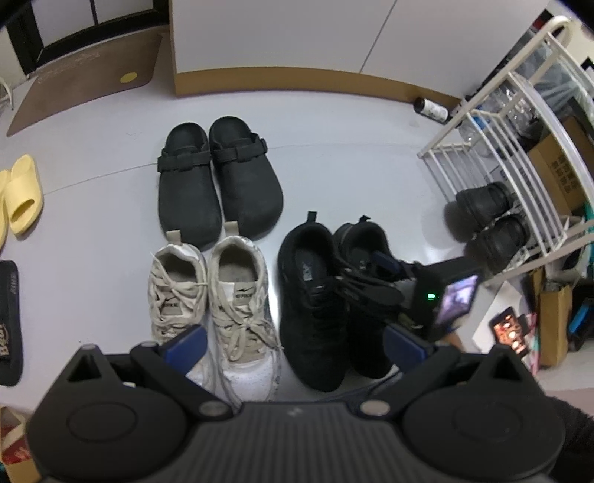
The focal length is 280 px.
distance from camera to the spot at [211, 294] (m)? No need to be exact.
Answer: 0.36 meters
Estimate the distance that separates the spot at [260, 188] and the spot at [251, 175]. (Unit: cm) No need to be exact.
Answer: 3 centimeters
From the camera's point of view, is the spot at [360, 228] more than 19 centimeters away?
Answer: yes
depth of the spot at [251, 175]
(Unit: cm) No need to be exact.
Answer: 47 centimeters
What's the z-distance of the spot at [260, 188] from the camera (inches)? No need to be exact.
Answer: 19 inches
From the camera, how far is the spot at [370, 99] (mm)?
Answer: 724 millimeters
